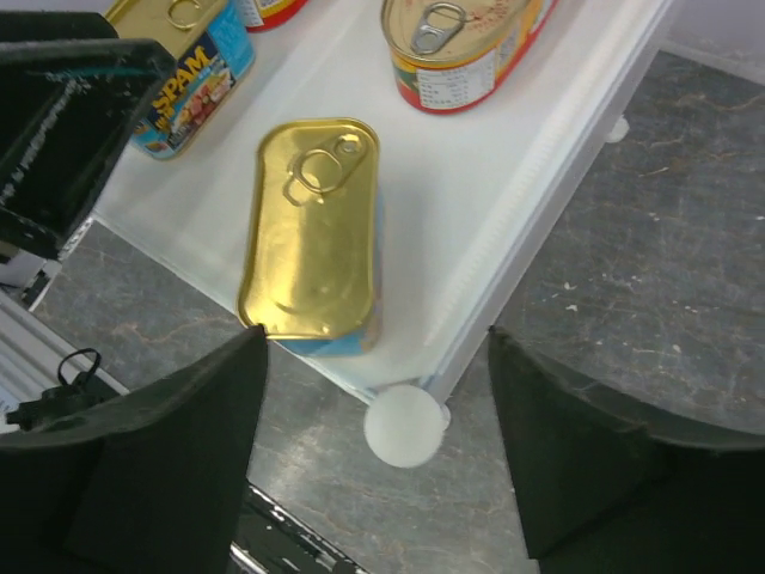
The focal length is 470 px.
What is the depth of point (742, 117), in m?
0.540
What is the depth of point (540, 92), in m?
0.248
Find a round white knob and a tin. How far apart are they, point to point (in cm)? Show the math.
Round white knob: pixel (404, 421), depth ≈ 20.8 cm
Tin: pixel (312, 278), depth ≈ 18.6 cm
Gap across the image ≈ 7.4 cm
Depth gap = 20.8 − 18.6 = 2.2 cm
Total distance = √(gap across the image² + depth gap²) = √(7.4² + 2.2²) = 7.7 cm
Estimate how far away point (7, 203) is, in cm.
14.8
